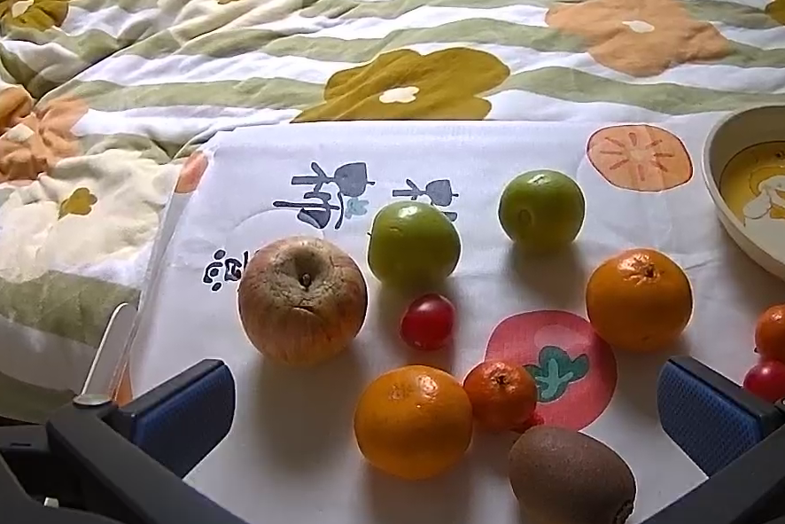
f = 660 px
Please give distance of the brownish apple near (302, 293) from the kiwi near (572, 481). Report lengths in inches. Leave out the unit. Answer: 6.4
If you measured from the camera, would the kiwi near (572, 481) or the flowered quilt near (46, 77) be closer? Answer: kiwi
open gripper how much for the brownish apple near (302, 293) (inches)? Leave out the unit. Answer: 2.7
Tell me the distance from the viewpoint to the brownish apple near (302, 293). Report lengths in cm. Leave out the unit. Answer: 33.0
